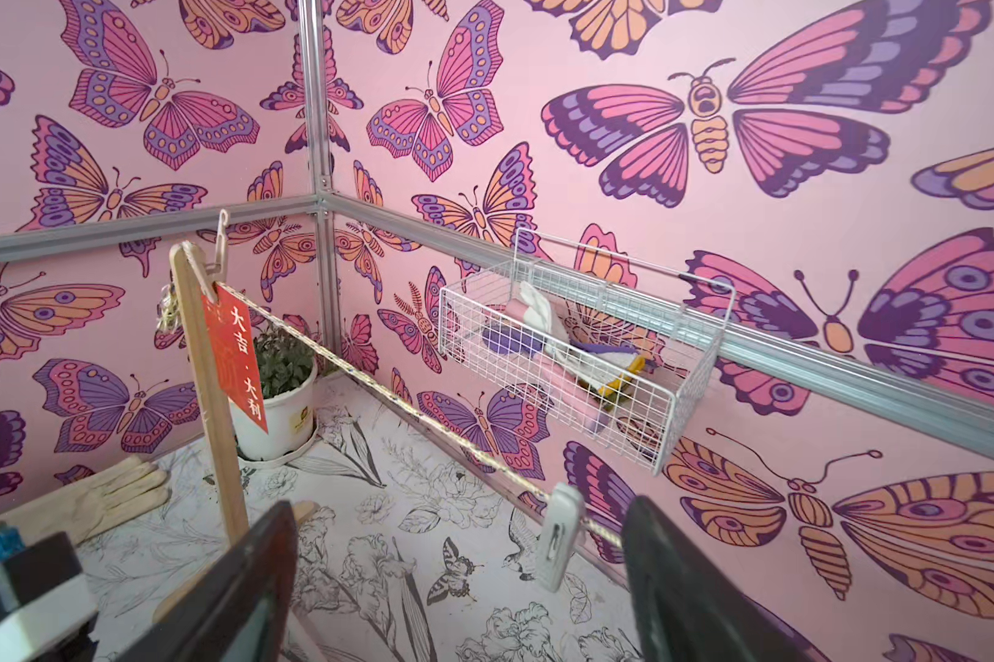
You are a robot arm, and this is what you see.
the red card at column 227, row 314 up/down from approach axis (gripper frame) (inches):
3.7 down
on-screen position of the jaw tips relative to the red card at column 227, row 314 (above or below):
below
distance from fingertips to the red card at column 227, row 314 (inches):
13.4
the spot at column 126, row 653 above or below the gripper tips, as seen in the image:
below
